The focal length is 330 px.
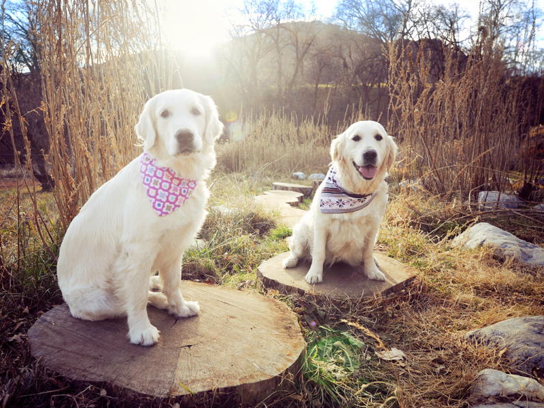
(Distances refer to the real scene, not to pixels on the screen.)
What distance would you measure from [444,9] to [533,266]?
53.7ft

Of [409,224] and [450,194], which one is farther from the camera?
[450,194]

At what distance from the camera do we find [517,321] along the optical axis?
6.68 ft

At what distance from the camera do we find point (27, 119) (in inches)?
264

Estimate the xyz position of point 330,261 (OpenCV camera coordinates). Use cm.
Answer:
(50, 49, 284)

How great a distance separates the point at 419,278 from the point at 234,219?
224 centimetres

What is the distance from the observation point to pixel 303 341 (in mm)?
1719

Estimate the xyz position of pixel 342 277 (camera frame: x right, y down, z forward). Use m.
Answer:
(0.56, 0.58, 2.67)

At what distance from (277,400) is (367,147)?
1727 mm

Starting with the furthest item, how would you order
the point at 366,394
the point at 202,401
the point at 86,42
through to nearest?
1. the point at 86,42
2. the point at 366,394
3. the point at 202,401

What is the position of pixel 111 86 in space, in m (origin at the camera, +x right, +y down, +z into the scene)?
(-1.39, -1.01, 2.83)

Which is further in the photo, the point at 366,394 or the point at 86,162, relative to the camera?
the point at 86,162

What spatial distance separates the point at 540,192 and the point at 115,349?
246 inches

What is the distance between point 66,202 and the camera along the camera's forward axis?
102 inches

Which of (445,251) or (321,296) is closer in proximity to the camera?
(321,296)

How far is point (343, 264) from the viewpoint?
2952 millimetres

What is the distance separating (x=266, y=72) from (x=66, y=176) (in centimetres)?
2229

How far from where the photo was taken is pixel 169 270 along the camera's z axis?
194cm

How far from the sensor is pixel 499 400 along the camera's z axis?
151cm

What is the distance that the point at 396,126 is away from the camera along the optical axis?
1231cm

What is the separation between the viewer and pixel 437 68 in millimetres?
14978

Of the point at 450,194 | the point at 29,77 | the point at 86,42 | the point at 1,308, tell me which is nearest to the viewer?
the point at 1,308

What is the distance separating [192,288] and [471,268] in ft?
8.19
